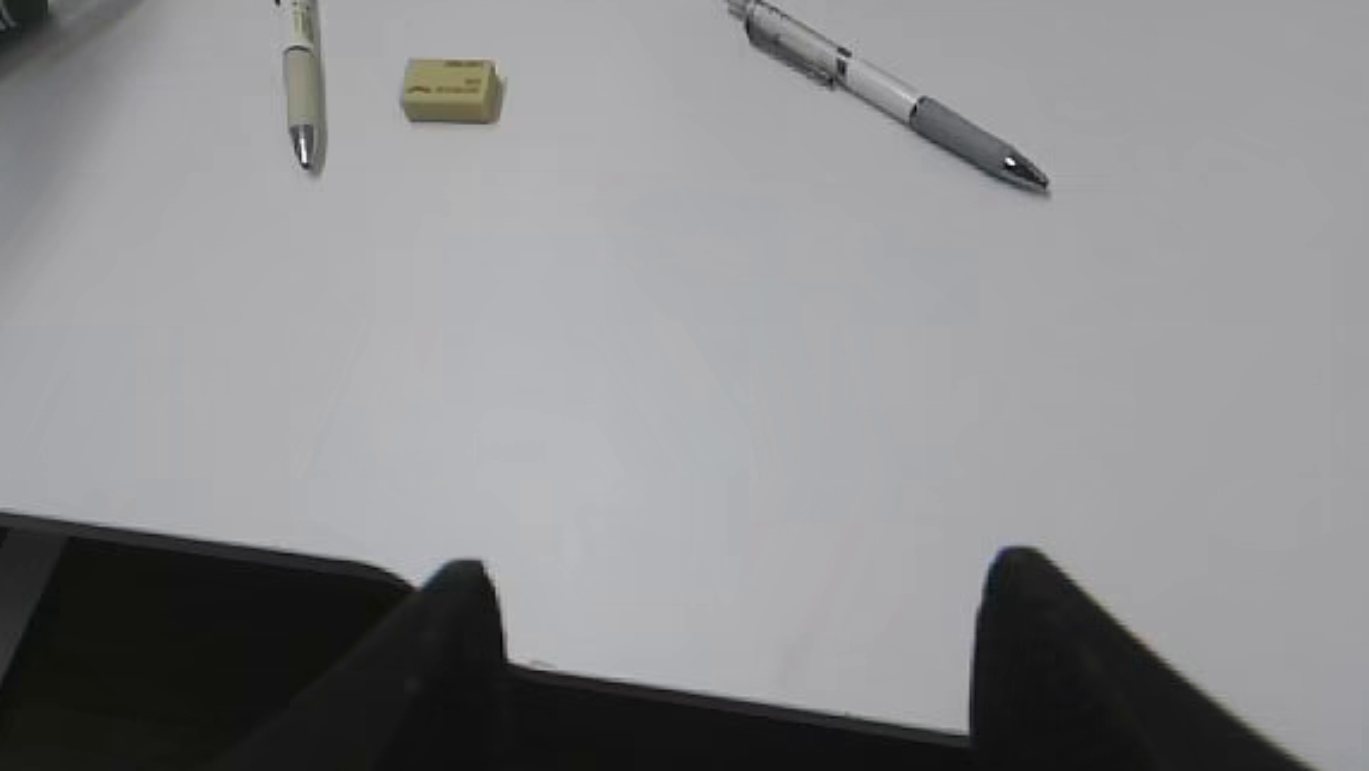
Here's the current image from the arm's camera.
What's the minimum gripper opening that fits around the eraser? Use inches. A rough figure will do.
approximately 1 in
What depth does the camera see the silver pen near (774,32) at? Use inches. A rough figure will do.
approximately 17 in
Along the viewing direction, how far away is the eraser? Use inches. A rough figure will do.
approximately 17 in
